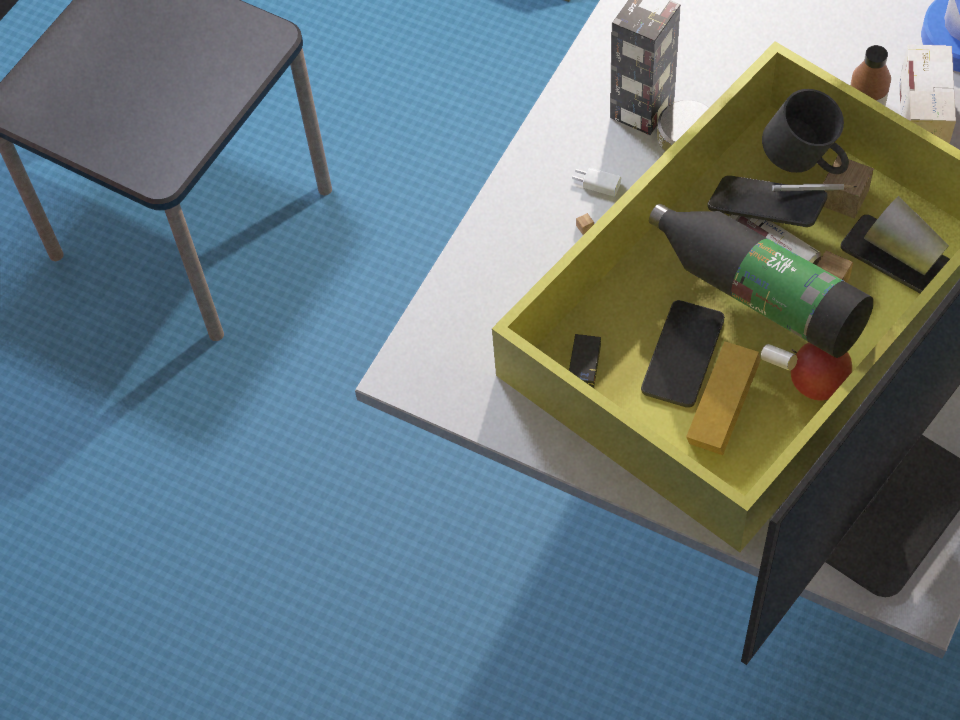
Prompt: Quick check: the block at (723, 398) wider than 0.1m?
Response: no

Prompt: need width of the phone at (683, 353)
(Unit: m) Digits only.
Response: 0.07

Prompt: Okay, and how long is the bottle at (767, 277) (m)? Digits only.
Response: 0.32

Prompt: Before I do anything, I need to know how wide the bottle at (767, 277) is. (Unit: m) Digits only.
Response: 0.09

Prompt: Looking at this picture, how long is the block at (723, 398) (m)? Digits only.
Response: 0.14

Prompt: So how far away from us is the phone at (683, 353) in this picture (m)? Digits only.
Response: 2.35

